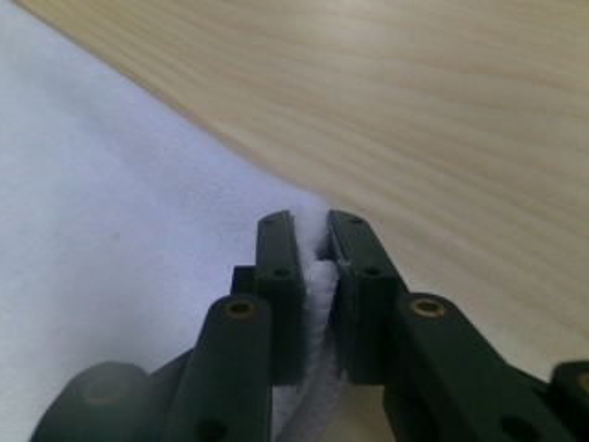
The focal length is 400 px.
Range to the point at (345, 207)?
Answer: Approximately 13.0 centimetres
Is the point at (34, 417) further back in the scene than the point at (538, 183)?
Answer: No
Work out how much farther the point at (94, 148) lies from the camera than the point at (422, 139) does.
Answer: Approximately 2.5 centimetres
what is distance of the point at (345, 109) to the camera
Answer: Approximately 14.9 centimetres
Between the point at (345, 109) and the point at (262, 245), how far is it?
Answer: Approximately 8.2 centimetres
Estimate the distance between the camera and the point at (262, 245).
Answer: Approximately 8.7 centimetres
